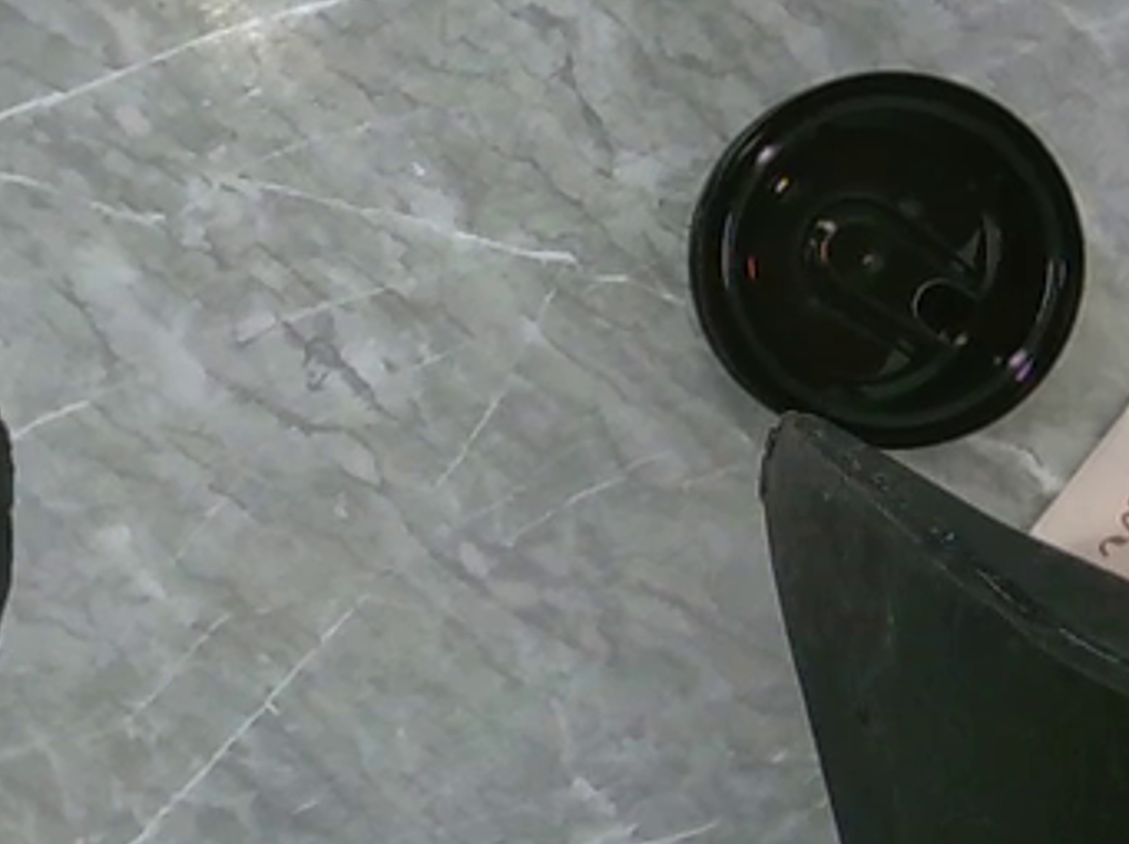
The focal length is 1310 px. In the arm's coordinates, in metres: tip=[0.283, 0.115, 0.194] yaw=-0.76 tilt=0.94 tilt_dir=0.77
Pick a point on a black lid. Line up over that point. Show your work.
Black lid: pixel (885, 233)
Going straight down, the gripper lands at: (376, 404)
Offset right in the image: about 0.126 m
Offset up in the image: about 0.043 m
Image right, in the arm's axes = (cos(yaw), sin(yaw)) = (cos(-0.76), sin(-0.76)) = (0.725, -0.689)
Image up, in the arm's axes = (-sin(yaw), cos(yaw)) = (0.689, 0.725)
Move = offset right * image right + offset up * image up = 0.126 * (0.725, -0.689) + 0.043 * (0.689, 0.725) = (0.121, -0.056) m
Goal = tip + move = (0.283, 0.115) + (0.121, -0.056) = (0.404, 0.059) m
Distance to move = sqrt(0.121^2 + (-0.056)^2) = 0.133 m
Lined up before moving (within 0.02 m)? 0.133 >= 0.02, so no
